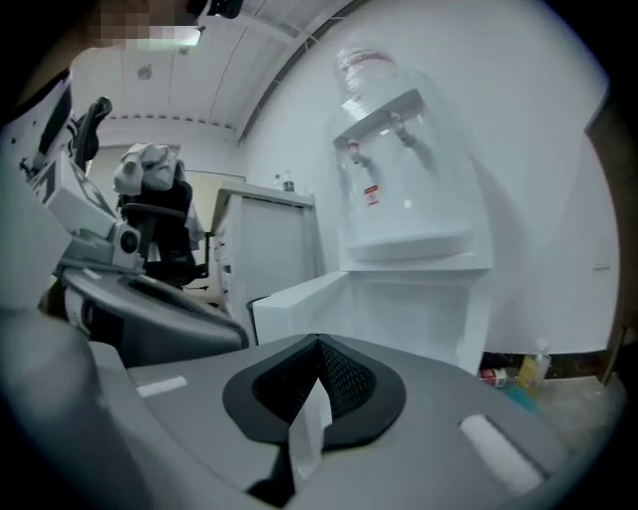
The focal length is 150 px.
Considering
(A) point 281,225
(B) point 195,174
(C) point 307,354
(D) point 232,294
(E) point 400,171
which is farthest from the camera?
(B) point 195,174

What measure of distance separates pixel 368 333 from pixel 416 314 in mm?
139

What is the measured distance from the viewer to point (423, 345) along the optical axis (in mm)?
264

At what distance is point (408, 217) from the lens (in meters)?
0.254

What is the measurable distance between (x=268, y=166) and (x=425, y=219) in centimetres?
149.0

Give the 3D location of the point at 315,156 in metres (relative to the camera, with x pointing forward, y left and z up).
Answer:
(0.809, 0.028, 0.597)

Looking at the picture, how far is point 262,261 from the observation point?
68.8 centimetres

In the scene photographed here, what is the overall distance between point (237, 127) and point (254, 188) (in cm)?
239.4

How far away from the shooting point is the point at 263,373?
0.053 meters

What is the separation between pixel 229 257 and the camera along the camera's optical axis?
605 millimetres

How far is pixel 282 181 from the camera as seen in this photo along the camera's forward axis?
2.751ft

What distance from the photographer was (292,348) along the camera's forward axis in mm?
84

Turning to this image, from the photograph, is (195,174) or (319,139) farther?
(195,174)

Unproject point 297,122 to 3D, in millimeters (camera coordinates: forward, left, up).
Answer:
(926, 174, 1033)

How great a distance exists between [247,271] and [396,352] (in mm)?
672

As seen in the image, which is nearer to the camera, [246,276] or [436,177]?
[436,177]

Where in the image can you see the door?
(300, 300)

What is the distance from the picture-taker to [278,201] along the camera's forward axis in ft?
2.382
